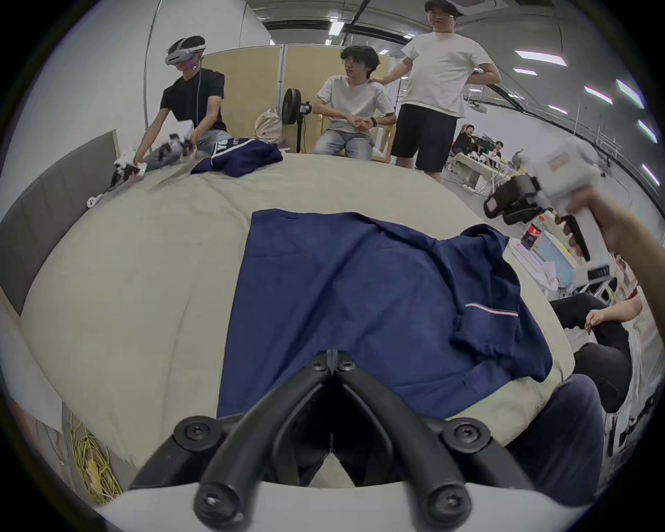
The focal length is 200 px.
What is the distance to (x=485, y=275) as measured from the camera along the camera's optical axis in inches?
11.55

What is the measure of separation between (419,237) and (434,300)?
0.156m

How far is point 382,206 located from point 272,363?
1.597 feet

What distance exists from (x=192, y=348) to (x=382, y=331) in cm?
25.0

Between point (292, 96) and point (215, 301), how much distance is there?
172.5 cm

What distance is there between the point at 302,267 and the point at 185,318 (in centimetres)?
19.8

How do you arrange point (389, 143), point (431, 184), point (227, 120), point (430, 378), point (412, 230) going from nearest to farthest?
point (430, 378), point (412, 230), point (431, 184), point (389, 143), point (227, 120)

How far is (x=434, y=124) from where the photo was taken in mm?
877

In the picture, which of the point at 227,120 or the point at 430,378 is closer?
the point at 430,378

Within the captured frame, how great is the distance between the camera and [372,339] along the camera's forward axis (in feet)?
0.772

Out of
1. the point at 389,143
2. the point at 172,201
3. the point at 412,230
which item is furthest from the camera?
the point at 389,143

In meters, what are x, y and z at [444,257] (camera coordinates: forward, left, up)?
(0.339, -0.215, 0.018)

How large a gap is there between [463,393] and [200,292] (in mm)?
401

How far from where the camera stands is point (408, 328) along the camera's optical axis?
24.8 centimetres

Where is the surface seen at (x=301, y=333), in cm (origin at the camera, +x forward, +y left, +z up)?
(22.7, 3.8, -8.0)

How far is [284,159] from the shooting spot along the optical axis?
806 mm

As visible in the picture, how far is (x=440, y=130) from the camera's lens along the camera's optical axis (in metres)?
0.887

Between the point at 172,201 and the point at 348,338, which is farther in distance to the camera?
the point at 172,201

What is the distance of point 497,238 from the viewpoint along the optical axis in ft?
0.955

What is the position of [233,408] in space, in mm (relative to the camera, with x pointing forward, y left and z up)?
(156, 105, -149)

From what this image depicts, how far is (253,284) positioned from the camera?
0.277 meters

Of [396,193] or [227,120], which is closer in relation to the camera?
[396,193]

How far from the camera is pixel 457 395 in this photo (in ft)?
0.601
